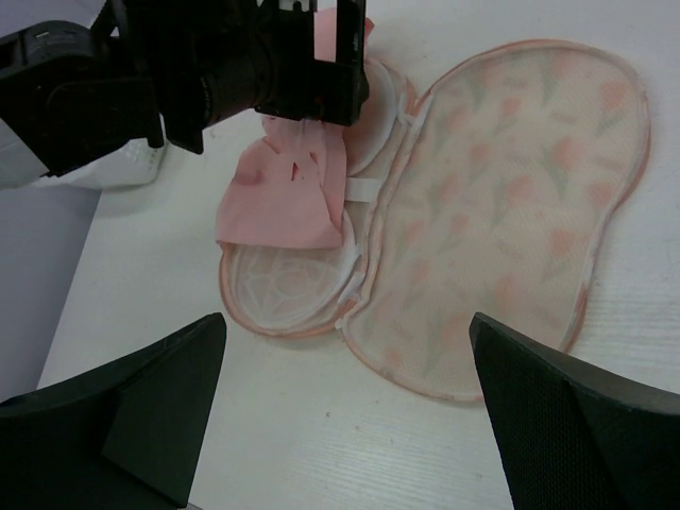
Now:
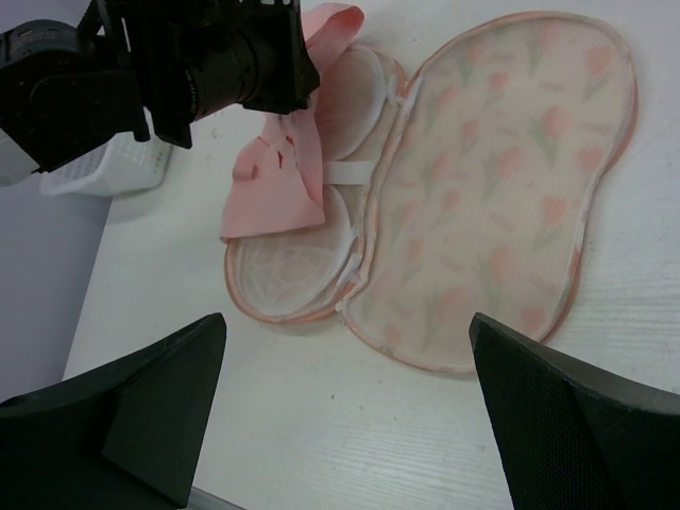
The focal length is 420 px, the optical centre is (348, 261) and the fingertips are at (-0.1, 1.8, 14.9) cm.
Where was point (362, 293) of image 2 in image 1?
[363, 313]
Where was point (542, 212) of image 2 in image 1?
[551, 245]
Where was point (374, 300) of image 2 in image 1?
[375, 320]
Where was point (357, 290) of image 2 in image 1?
[358, 309]
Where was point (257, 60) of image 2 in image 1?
[273, 66]
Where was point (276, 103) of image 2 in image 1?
[288, 109]
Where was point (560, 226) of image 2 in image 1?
[568, 260]
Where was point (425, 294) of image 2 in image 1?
[429, 319]
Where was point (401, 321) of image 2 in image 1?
[402, 344]
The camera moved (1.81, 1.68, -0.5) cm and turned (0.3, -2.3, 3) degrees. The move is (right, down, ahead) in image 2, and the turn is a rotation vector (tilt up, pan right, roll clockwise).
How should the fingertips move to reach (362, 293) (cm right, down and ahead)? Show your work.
Same point in image 1: (363, 313)
Lens distortion: small
Without the rotation = (363, 313) rotated by (-0.3, 2.3, -3) degrees = (383, 314)
Parallax in x = 383 - 362 = 21 px
Pixels from centre = 383 - 348 = 35 px
Depth = (focal length * move right - pixels from centre * move ahead) / parallax = (420 * 1.81 - 35 * (-0.5)) / 21 = (760.2 - (-17.5)) / 21 = 777.7 / 21 = 37.0 cm
Right of the camera = (x - centre x) * depth / focal length = (362 - 348) * 37.0 / 420 = 1.2 cm
Down from the camera = (y - centre y) * depth / focal length = (293 - 261) * 37.0 / 420 = 2.8 cm
From the fingertips = (right, down, depth) - fingertips = (1.2, 2.8, 37.0) - (-0.1, 1.8, 14.9) = (1.3, 1.0, 22.1) cm
Between the fingers? no
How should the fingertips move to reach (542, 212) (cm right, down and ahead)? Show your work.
Same point in image 1: (551, 245)
Lens distortion: small
Without the rotation = (551, 245) rotated by (-0.3, 2.3, -3) degrees = (571, 236)
Parallax in x = 571 - 542 = 29 px
Pixels from centre = 571 - 348 = 223 px
Depth = (focal length * move right - pixels from centre * move ahead) / parallax = (420 * 1.81 - 223 * (-0.5)) / 29 = (760.2 - (-111.5)) / 29 = 871.7 / 29 = 30.1 cm
Right of the camera: about 14.1 cm
Down from the camera: about -3.5 cm
From the fingertips = (right, down, depth) - fingertips = (14.1, -3.5, 30.1) - (-0.1, 1.8, 14.9) = (14.2, -5.3, 15.2) cm
Between the fingers? no
